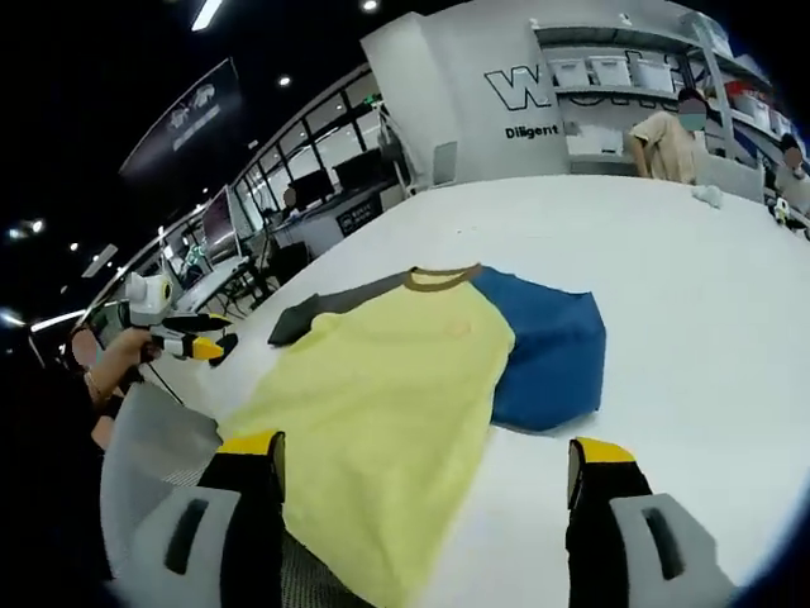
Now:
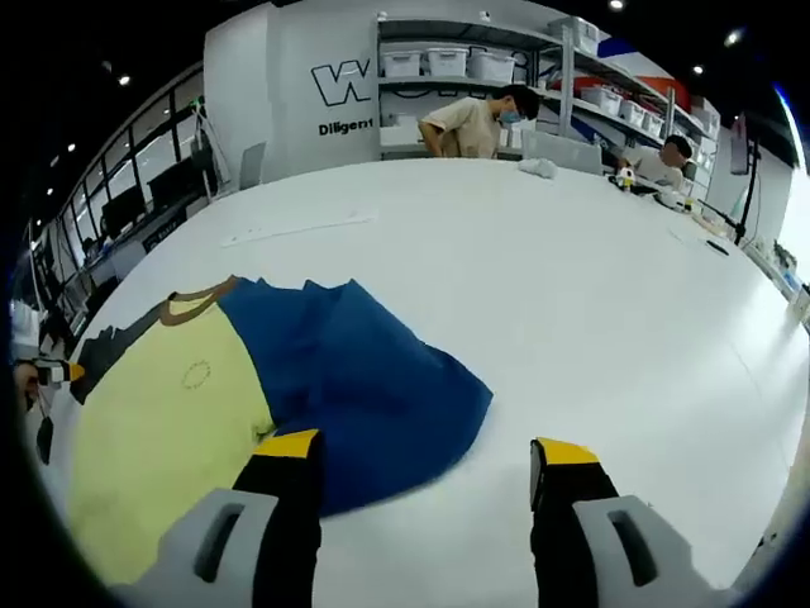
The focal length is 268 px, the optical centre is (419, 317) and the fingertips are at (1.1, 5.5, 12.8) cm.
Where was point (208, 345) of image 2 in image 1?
[466, 311]
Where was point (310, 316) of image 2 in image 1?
[554, 309]
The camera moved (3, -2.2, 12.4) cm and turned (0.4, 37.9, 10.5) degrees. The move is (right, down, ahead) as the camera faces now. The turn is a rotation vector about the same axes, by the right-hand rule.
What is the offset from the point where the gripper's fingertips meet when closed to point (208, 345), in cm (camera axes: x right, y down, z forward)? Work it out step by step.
Same point in image 1: (466, 311)
Lens distortion: too large to triangulate
Depth ≈ 18.9 cm
Right of the camera ≈ -19.6 cm
Down from the camera ≈ 2.6 cm
From the fingertips = (right, down, depth) - fingertips = (-19.6, 2.6, 18.9) - (1.1, 5.5, 12.8) = (-20.7, -2.9, 6.1) cm
If I closed now, would that point be between the fingertips? no
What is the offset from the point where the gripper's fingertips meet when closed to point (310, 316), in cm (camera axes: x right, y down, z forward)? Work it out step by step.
Same point in image 1: (554, 309)
Lens distortion: too large to triangulate
Depth ≈ 21.0 cm
Right of the camera ≈ -9.1 cm
Down from the camera ≈ -0.1 cm
From the fingertips = (right, down, depth) - fingertips = (-9.1, -0.1, 21.0) - (1.1, 5.5, 12.8) = (-10.2, -5.6, 8.2) cm
If I closed now, would that point be between the fingertips? no
